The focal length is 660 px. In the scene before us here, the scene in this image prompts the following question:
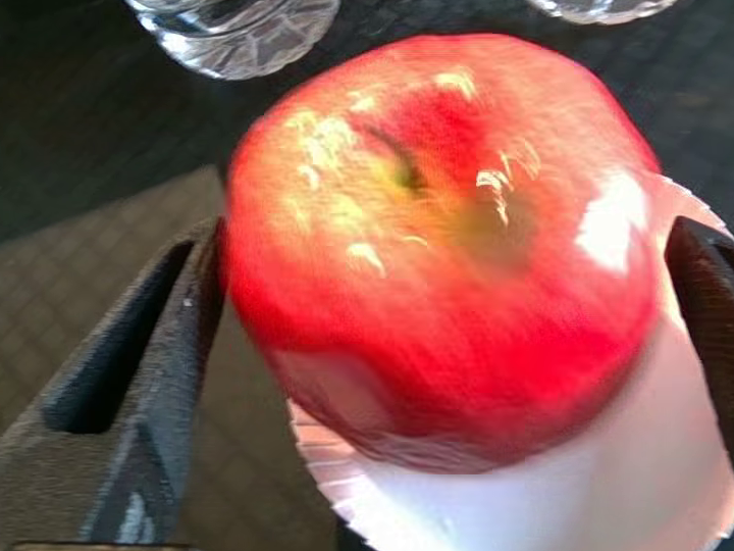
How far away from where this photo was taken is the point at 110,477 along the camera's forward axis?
80 millimetres

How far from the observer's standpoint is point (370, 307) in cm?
9.8

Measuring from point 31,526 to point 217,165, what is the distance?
6.52 inches

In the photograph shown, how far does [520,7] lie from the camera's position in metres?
0.218

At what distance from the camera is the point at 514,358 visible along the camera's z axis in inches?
3.76

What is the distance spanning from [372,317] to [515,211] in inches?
1.06

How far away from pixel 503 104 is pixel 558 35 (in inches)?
4.89

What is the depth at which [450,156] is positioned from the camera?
0.102 m

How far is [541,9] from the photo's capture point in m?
0.213

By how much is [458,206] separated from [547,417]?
3.5 centimetres

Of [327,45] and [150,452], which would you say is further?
[327,45]

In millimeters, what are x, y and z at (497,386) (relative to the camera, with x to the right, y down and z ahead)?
(19, 16, 96)

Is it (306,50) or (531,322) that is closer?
(531,322)

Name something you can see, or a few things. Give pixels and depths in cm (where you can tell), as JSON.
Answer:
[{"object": "white paper plate", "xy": [589, 510]}, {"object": "red apple", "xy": [444, 245], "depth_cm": 9.9}]

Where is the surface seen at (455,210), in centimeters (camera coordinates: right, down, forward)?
(1.4, -1.0, 10.1)

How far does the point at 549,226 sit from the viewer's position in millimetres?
98

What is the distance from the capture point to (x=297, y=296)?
0.102m
